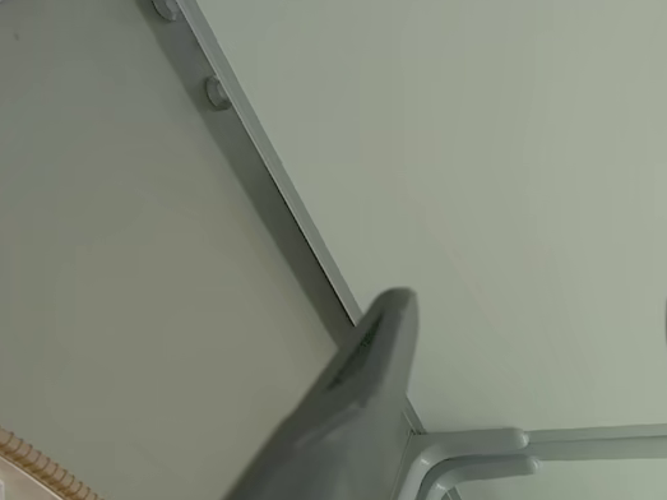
> Farther one, point column 13, row 78 or point column 607, row 310? Format: JSON
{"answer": "point column 607, row 310"}
> Could you tell me how far apart point column 631, row 370 and point column 559, row 295 really are (centimeters)? A rough figure will do. Format: JSON
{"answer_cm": 16}
> Camera-to-point column 559, row 295 range (centimeters)? A rough figure will do. Format: JSON
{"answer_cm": 71}
> Tell me the distance between the camera and point column 617, row 373. Report lengths in centimeters. A rough figure will do. Format: JSON
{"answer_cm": 75}
> Measure the straight-line distance from point column 33, row 348 to point column 607, row 310. Report lengths in centimeters. A rough figure will do. Format: JSON
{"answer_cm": 57}
> Determine whether point column 631, row 370 is located at a distance greater than 50 cm from the camera. Format: JSON
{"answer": true}
> what depth is point column 608, row 221 at
Report lengths in centimeters. A rough figure will do. Format: JSON
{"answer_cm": 63}
